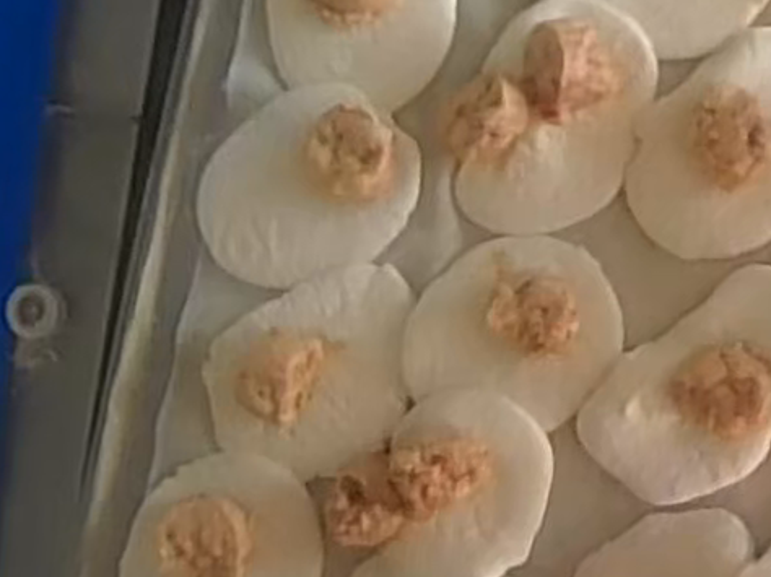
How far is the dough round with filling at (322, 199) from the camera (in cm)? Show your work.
Edge pixels: (197, 189), (419, 189)
Real size ≈ 9.9 cm
Apparent size = 419 - 197 = 222 px
Focal length ≈ 1120 px
Depth = focal length * real size / apparent size = 1120 * 9.9 / 222 = 49.9 cm
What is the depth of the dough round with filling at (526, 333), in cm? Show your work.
Edge pixels: (402, 335), (624, 335)
Real size ≈ 9.8 cm
Apparent size = 624 - 402 = 222 px
Depth = focal length * real size / apparent size = 1120 * 9.8 / 222 = 49.4 cm
